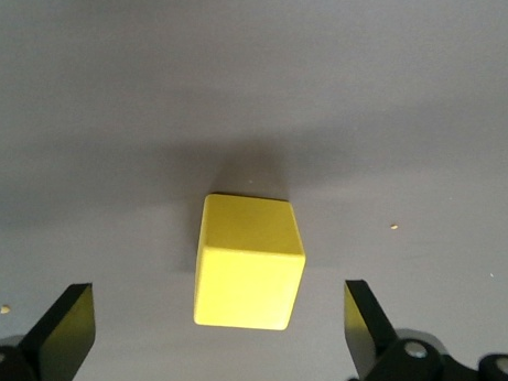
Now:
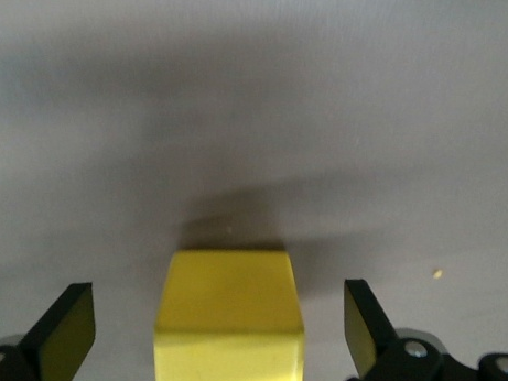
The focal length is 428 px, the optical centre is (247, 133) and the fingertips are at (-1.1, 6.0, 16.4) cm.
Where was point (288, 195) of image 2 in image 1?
[297, 161]
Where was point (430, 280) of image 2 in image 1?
[387, 231]
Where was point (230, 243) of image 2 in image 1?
[249, 191]
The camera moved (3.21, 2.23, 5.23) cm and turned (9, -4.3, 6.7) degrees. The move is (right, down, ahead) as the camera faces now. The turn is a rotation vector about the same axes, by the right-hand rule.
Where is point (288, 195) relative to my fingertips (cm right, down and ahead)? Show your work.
In image 1: (297, 161)
Lens distortion: small
With the camera's turn undone = (297, 161) rotated by (-9, 4.3, -6.7) degrees = (338, 222)
Disparity in x = 338 - 288 = 50 px
Pixels from centre = 338 - 247 = 91 px
Depth = (focal length * move right - pixels from centre * move ahead) / disparity = (428 * 3.21 - 91 * 5.23) / 50 = (1373.88 - 475.93) / 50 = 897.95 / 50 = 18.0 cm
Right of the camera = (x - centre x) * depth / focal length = (288 - 247) * 18.0 / 428 = 1.7 cm
Down from the camera = (y - centre y) * depth / focal length = (195 - 133) * 18.0 / 428 = 2.6 cm
Offset = (right, down, depth) - fingertips = (1.7, 2.6, 18.0) - (-1.1, 6.0, 16.4) = (2.8, -3.4, 1.6) cm
Between the fingers? no
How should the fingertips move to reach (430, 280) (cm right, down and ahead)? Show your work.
In image 1: (387, 231)
Lens distortion: small
With the camera's turn undone = (387, 231) rotated by (-9, 4.3, -6.7) degrees = (447, 288)
Disparity in x = 447 - 430 = 17 px
Pixels from centre = 447 - 247 = 200 px
Depth = (focal length * move right - pixels from centre * move ahead) / disparity = (428 * 3.21 - 200 * 5.23) / 17 = (1373.88 - 1046) / 17 = 327.88 / 17 = 19.3 cm
Right of the camera = (x - centre x) * depth / focal length = (430 - 247) * 19.3 / 428 = 8.3 cm
Down from the camera = (y - centre y) * depth / focal length = (280 - 133) * 19.3 / 428 = 6.6 cm
Offset = (right, down, depth) - fingertips = (8.3, 6.6, 19.3) - (-1.1, 6.0, 16.4) = (9.4, 0.6, 2.9) cm
Between the fingers? no
